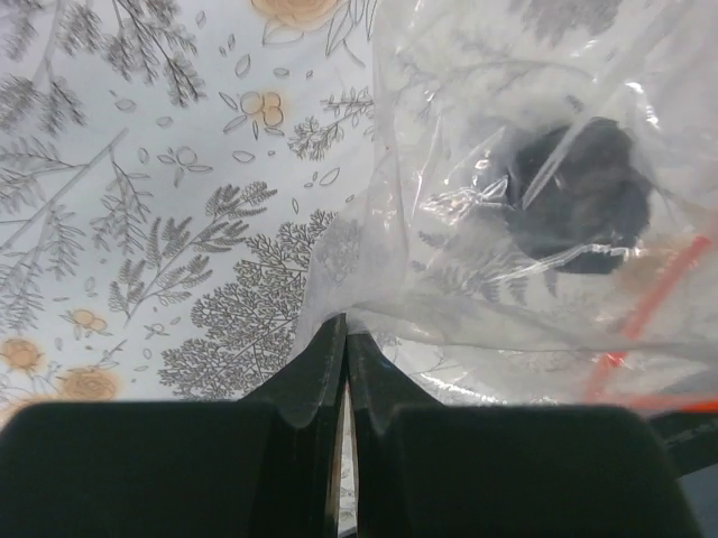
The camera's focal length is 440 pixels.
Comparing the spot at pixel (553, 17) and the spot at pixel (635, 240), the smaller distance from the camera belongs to the spot at pixel (553, 17).
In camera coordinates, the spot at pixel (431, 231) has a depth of 21.3 centimetres.
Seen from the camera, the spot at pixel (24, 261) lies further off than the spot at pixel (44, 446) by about 17.5 centimetres.
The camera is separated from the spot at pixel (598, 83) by 19.0 centimetres.
